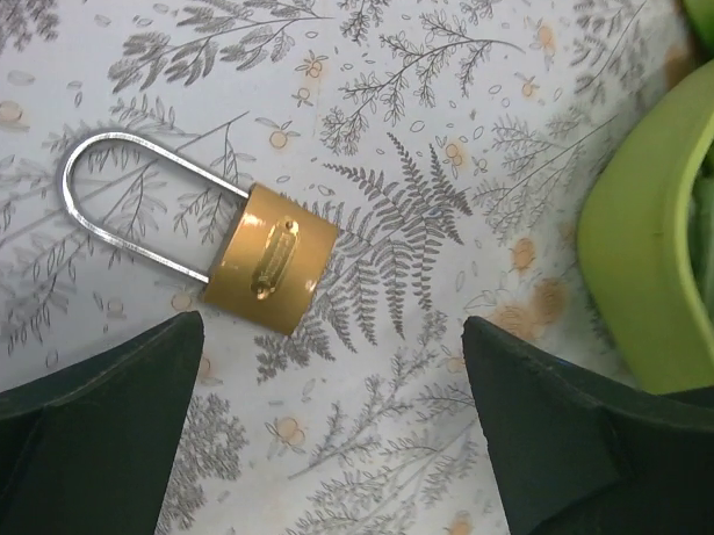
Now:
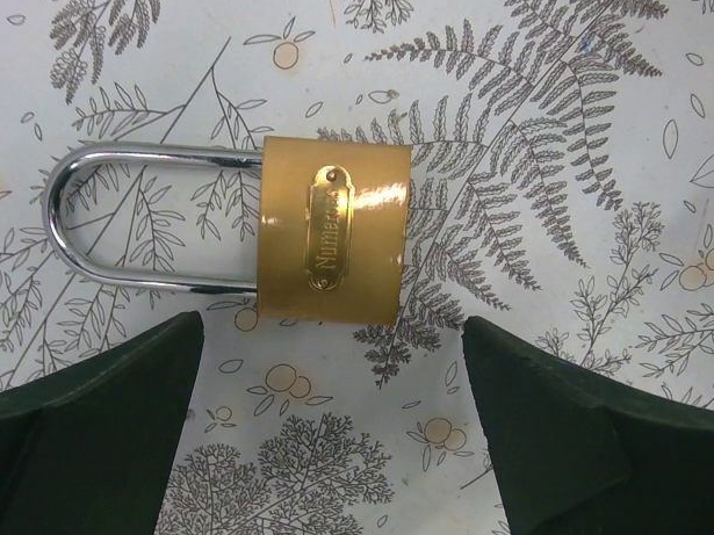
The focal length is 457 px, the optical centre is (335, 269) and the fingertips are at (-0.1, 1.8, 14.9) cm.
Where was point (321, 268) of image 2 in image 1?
[260, 281]
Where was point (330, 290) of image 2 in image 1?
[259, 299]
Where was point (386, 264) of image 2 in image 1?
[302, 294]
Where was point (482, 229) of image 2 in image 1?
[355, 294]
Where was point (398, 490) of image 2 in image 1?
[244, 471]
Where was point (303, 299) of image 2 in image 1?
[235, 300]
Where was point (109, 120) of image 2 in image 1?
[140, 118]
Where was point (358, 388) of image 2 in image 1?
[242, 379]
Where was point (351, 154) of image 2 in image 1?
[303, 217]
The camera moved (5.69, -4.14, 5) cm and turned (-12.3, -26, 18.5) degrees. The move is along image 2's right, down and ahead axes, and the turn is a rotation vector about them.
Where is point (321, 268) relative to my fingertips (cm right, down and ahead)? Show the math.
Same point in image 1: (260, 281)
Lens distortion: small
Corrected for the turn = (260, 281) rotated by (12.3, 26, -18.5) degrees = (461, 170)
Parallax in x = 461 - 321 = 140 px
Pixels from centre = 461 - 335 = 126 px
Depth = (focal length × move right - pixels from centre × move ahead) / parallax = (457 × 5.69 - 126 × 5) / 140 = (2600.33 - 630) / 140 = 1970.33 / 140 = 14.1 cm
Right of the camera = (x - centre x) × depth / focal length = (321 - 335) × 14.1 / 457 = -0.4 cm
Down from the camera = (y - centre y) × depth / focal length = (268 - 269) × 14.1 / 457 = 0.0 cm
From the fingertips = (right, down, depth) - fingertips = (-0.4, 0.0, 14.1) - (-0.1, 1.8, 14.9) = (-0.3, -1.8, -0.8) cm
Between the fingers? no
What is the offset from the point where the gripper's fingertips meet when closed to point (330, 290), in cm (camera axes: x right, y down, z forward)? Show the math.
Same point in image 1: (259, 299)
Lens distortion: small
Corrected for the turn = (259, 299) rotated by (12.3, 26, -18.5) degrees = (466, 188)
Parallax in x = 466 - 330 = 136 px
Pixels from centre = 466 - 335 = 131 px
Depth = (focal length × move right - pixels from centre × move ahead) / parallax = (457 × 5.69 - 131 × 5) / 136 = (2600.33 - 655) / 136 = 1945.33 / 136 = 14.3 cm
Right of the camera = (x - centre x) × depth / focal length = (330 - 335) × 14.3 / 457 = -0.2 cm
Down from the camera = (y - centre y) × depth / focal length = (290 - 269) × 14.3 / 457 = 0.7 cm
From the fingertips = (right, down, depth) - fingertips = (-0.2, 0.7, 14.3) - (-0.1, 1.8, 14.9) = (-0.1, -1.1, -0.6) cm
Between the fingers? maybe
